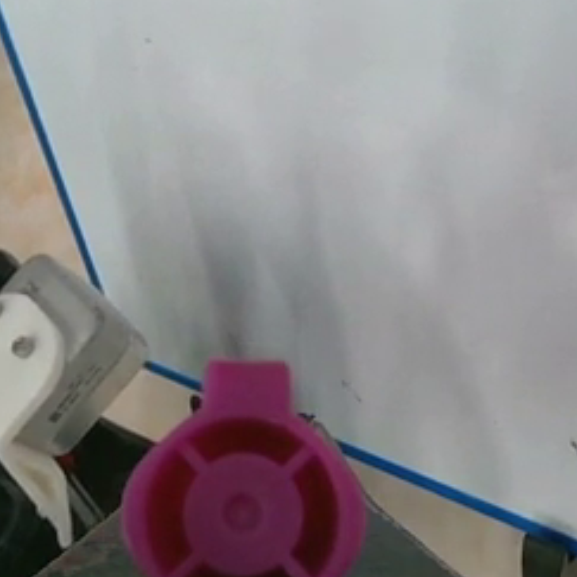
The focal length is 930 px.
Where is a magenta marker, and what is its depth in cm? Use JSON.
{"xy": [245, 506], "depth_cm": 7.2}
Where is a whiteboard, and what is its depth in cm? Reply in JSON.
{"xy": [499, 96], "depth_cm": 21.9}
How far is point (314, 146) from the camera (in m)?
0.265
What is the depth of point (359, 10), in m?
0.234
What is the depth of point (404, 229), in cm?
25.8
